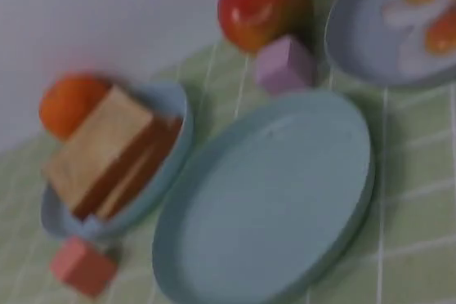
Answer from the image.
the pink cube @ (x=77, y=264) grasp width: 5.0 centimeters.
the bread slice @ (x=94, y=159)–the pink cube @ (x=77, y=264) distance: 11.5 centimeters.
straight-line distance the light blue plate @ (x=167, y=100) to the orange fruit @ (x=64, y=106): 13.1 centimeters.
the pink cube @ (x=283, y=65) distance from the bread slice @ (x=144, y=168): 16.2 centimeters.
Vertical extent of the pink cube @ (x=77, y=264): 3.6 centimeters.
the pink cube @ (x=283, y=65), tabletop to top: 3.3 centimeters.
